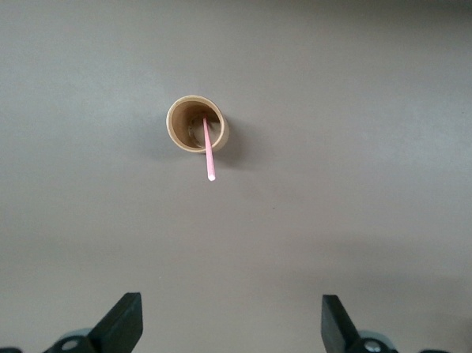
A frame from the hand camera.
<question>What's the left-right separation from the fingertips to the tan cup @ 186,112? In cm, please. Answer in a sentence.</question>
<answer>The side offset from the fingertips to the tan cup @ 186,112 works out to 9.4 cm to the left.</answer>
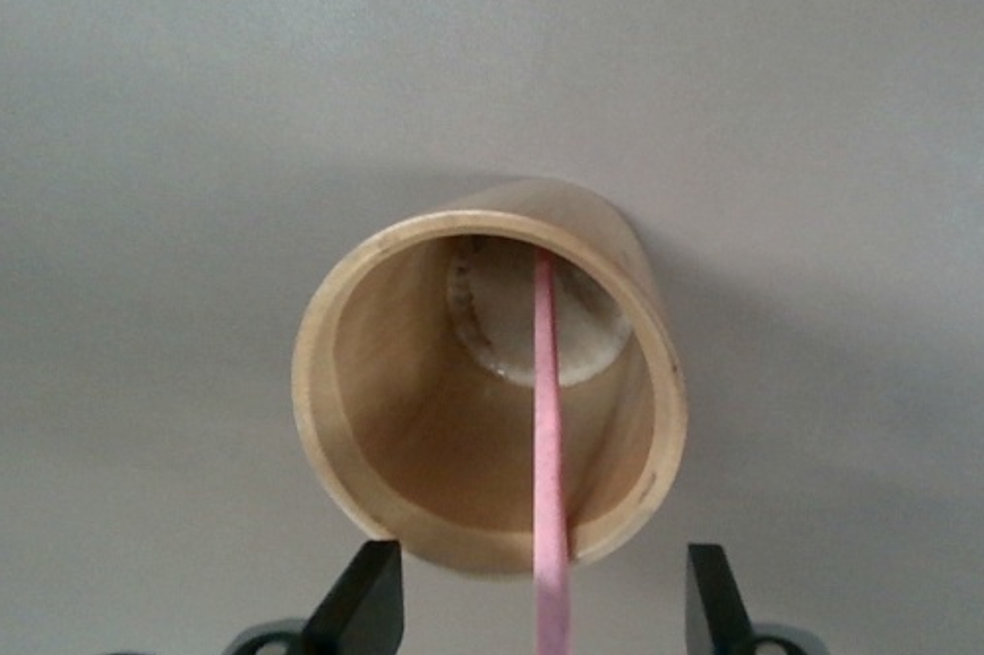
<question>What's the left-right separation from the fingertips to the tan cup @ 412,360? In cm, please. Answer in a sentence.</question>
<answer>The side offset from the fingertips to the tan cup @ 412,360 works out to 4.0 cm to the left.</answer>
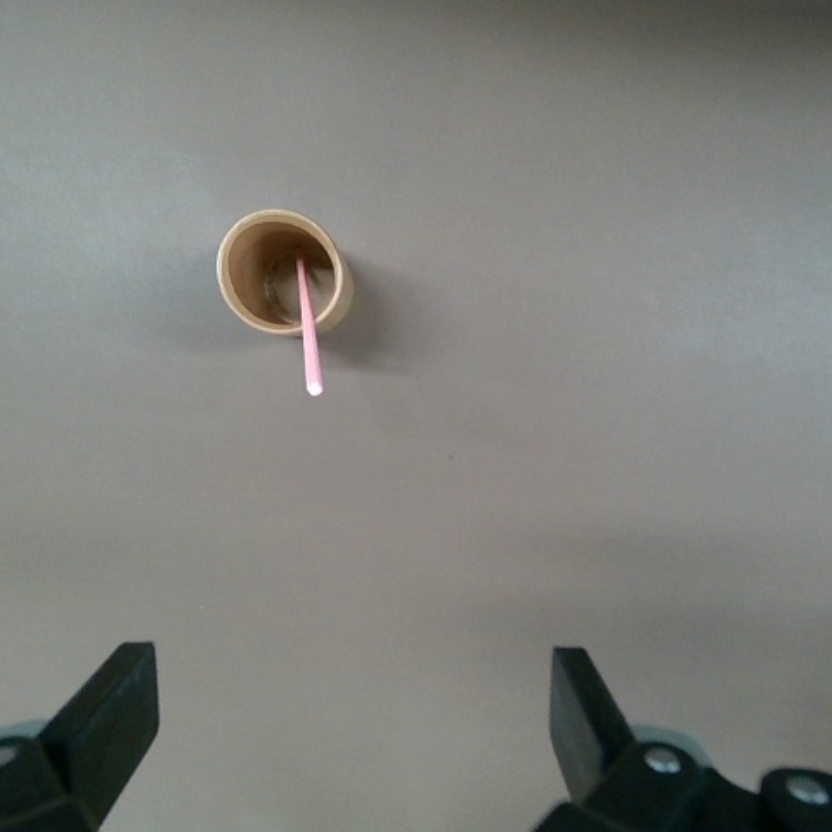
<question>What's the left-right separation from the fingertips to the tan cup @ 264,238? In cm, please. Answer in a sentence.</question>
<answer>The side offset from the fingertips to the tan cup @ 264,238 works out to 8.6 cm to the left.</answer>
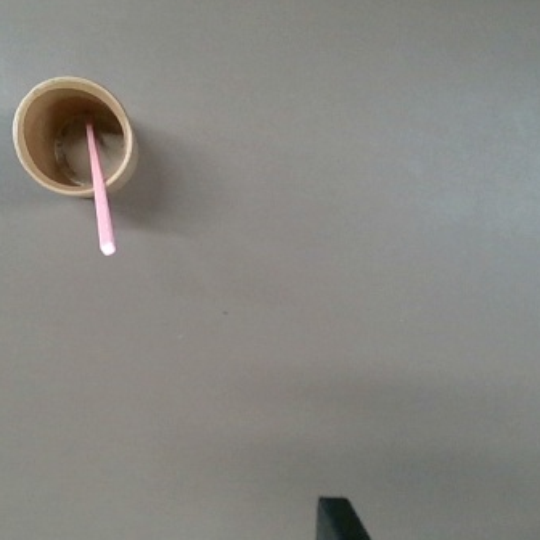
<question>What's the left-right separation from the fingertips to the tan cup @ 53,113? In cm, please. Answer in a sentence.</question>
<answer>The side offset from the fingertips to the tan cup @ 53,113 works out to 8.4 cm to the left.</answer>
